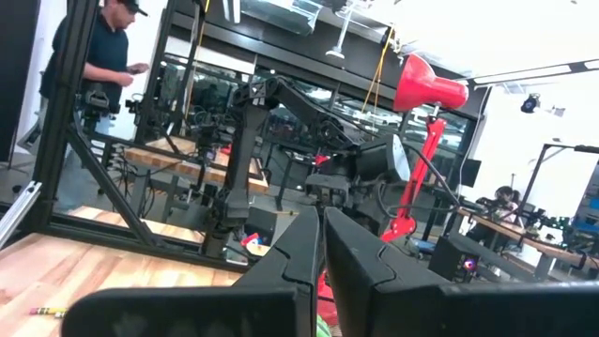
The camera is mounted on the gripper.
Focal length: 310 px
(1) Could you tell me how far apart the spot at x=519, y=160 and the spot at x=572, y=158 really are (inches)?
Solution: 32.7 in
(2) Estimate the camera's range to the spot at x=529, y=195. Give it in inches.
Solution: 139.8 in
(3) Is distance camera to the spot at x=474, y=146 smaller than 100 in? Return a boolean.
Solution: false
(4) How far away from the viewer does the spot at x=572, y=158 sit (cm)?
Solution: 338.8 cm
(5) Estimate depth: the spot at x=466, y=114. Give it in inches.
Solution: 186.7 in
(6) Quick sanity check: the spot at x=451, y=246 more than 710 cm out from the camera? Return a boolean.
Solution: false
